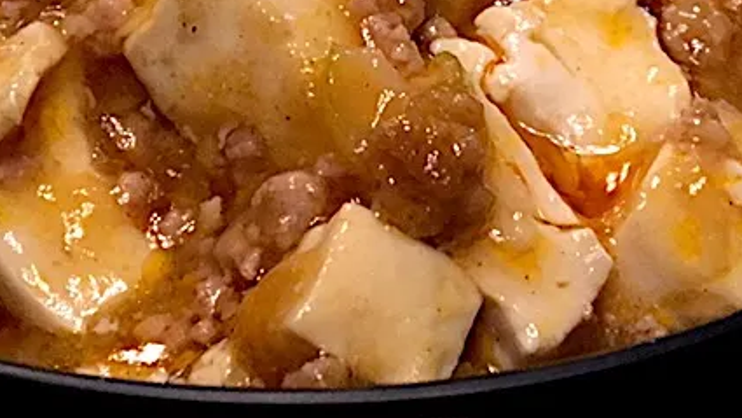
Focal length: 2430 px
> Please tell me how long the tofu cube at pixel (x=526, y=238) is.
[1] 33 millimetres
[2] 73 millimetres
1
> In this picture, how far from the camera is the tofu cube at pixel (x=526, y=238)?
[1] 431 millimetres
[2] 262 millimetres
2
